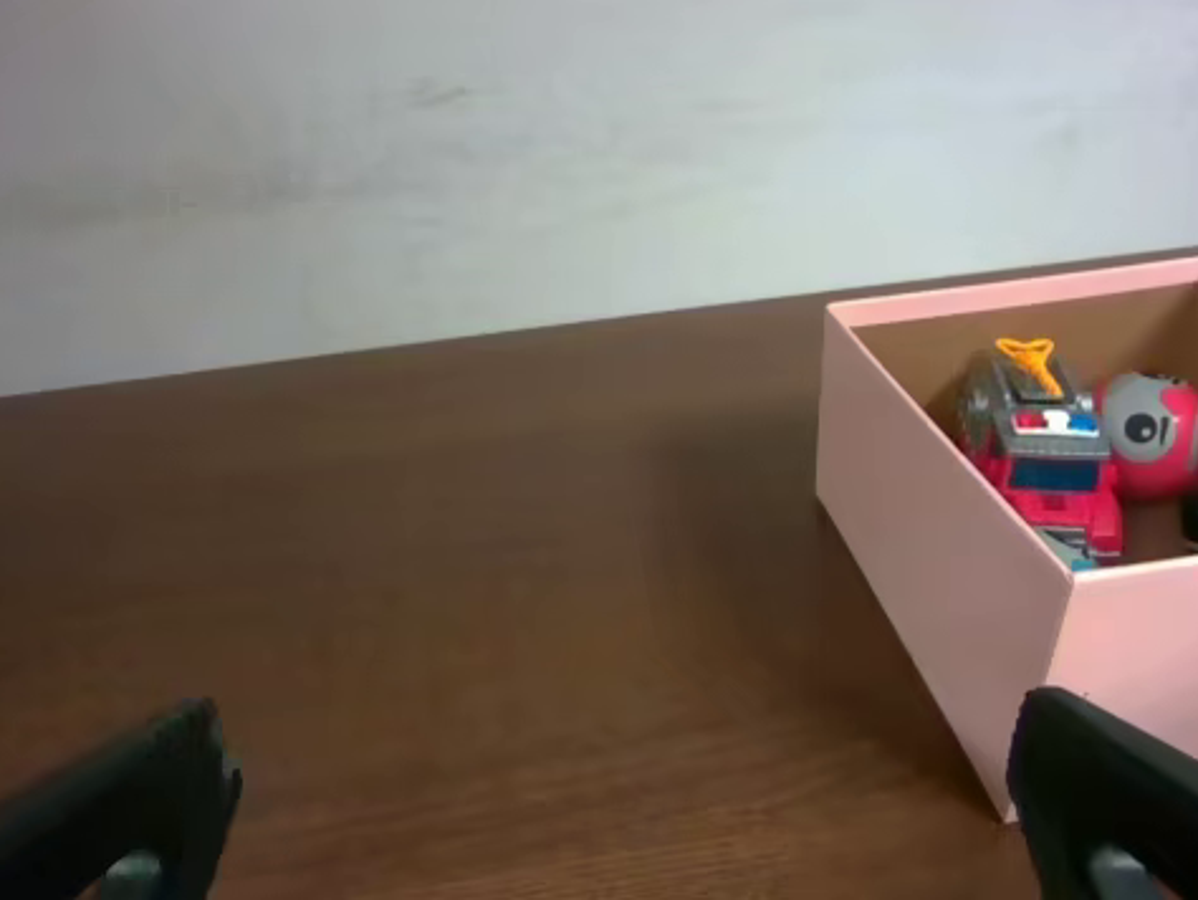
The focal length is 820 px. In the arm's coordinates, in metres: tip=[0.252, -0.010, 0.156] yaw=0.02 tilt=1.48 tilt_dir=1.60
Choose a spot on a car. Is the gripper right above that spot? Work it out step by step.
Car: at (1034, 443)
Spot straight below the gripper: below the picture
Gap right in the picture: about 0.151 m
Gap up in the picture: about 0.209 m
Picture right, in the arm's axes = (cos(yaw), sin(yaw)) = (cos(0.02), sin(0.02)) = (1.000, 0.020)
Picture up, in the arm's axes = (-sin(yaw), cos(yaw)) = (-0.020, 1.000)
Move = gap right * picture right + gap up * picture up = 0.151 * (1.000, 0.020) + 0.209 * (-0.020, 1.000) = (0.147, 0.212) m
Goal = tip + move = (0.252, -0.010) + (0.147, 0.212) = (0.399, 0.202) m
Distance to move = sqrt(0.147^2 + 0.212^2) = 0.258 m
Lined up (within 0.02 m)? 0.258 >= 0.02, so no
